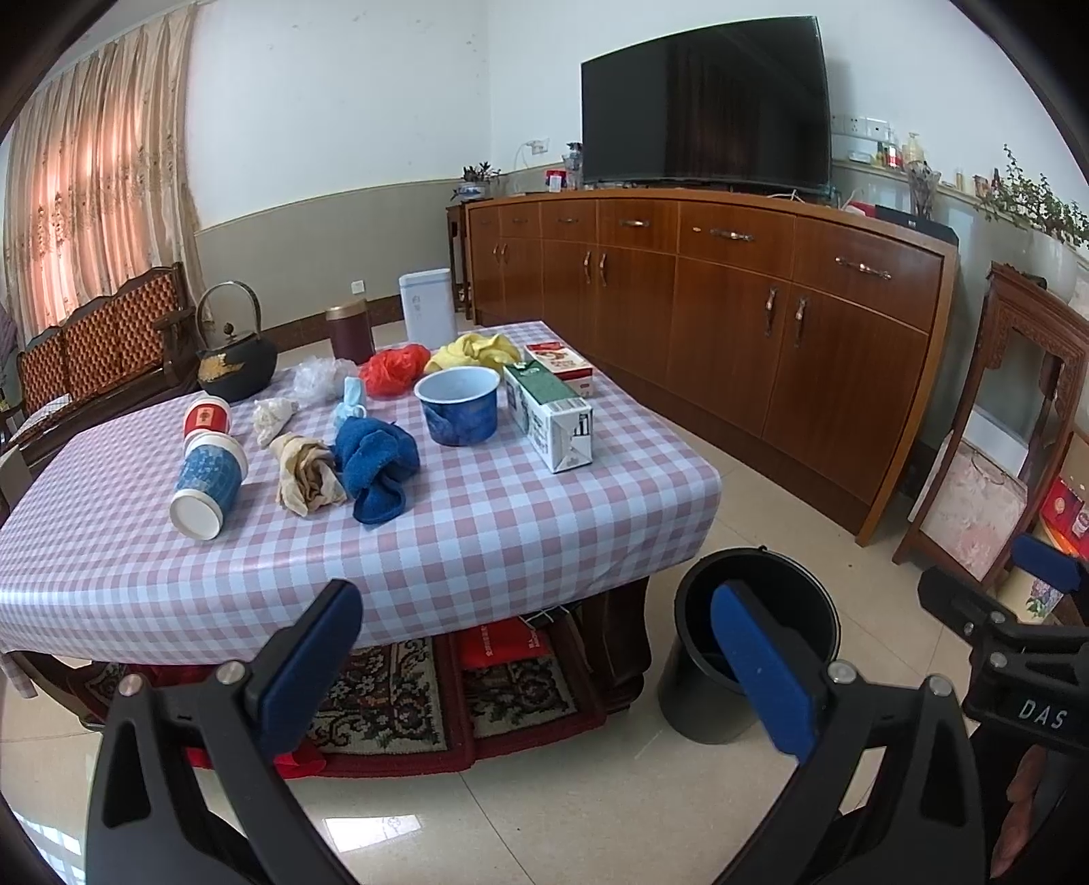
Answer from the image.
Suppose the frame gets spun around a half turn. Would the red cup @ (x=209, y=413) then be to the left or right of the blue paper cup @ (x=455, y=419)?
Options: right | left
right
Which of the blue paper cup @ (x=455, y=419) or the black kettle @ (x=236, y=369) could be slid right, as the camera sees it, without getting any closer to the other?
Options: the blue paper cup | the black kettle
the blue paper cup
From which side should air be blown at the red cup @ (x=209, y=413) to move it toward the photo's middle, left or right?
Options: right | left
left
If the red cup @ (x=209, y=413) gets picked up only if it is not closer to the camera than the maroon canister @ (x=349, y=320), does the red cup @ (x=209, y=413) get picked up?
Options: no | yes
no
